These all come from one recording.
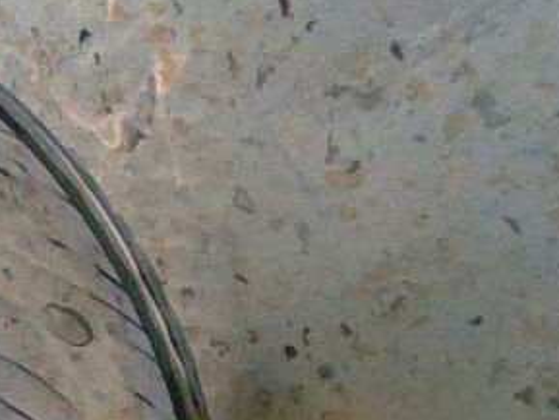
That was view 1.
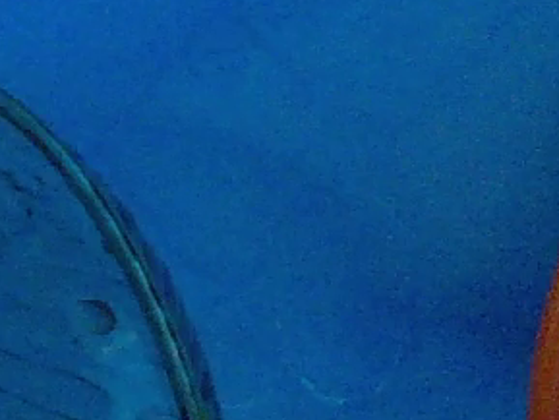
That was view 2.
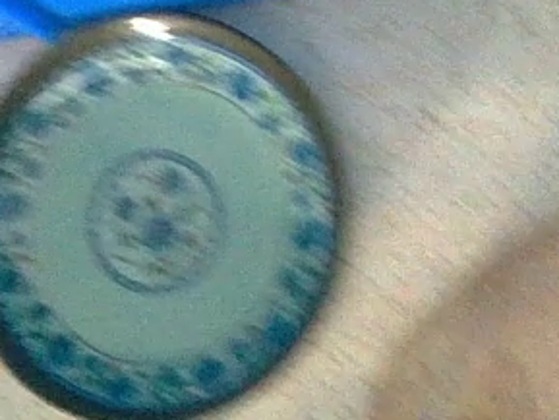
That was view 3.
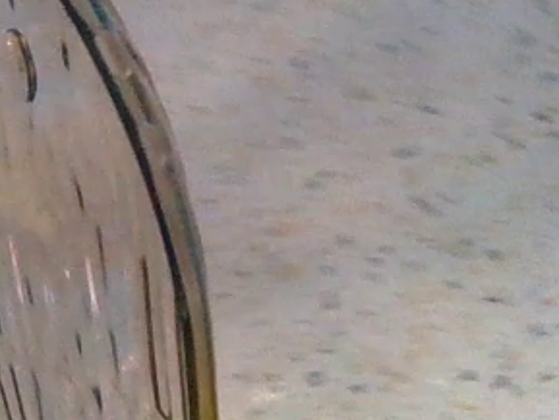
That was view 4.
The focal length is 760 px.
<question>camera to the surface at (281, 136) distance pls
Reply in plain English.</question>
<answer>It's roughly 154 mm from the lens.</answer>
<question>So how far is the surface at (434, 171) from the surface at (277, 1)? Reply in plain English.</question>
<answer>Close to 45 mm.</answer>
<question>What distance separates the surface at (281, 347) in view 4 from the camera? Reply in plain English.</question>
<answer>162 mm from the camera.</answer>
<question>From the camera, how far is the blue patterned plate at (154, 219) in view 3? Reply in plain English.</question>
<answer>That's 283 mm.</answer>
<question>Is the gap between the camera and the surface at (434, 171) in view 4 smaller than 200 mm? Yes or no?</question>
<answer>yes</answer>
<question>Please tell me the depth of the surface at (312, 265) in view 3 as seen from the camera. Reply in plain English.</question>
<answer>Somewhere near 262 mm.</answer>
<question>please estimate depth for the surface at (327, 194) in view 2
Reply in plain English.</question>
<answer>Looks like 118 mm.</answer>
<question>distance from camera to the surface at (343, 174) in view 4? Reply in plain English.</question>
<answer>151 mm.</answer>
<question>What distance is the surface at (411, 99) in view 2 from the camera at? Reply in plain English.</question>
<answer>I'd say 112 mm.</answer>
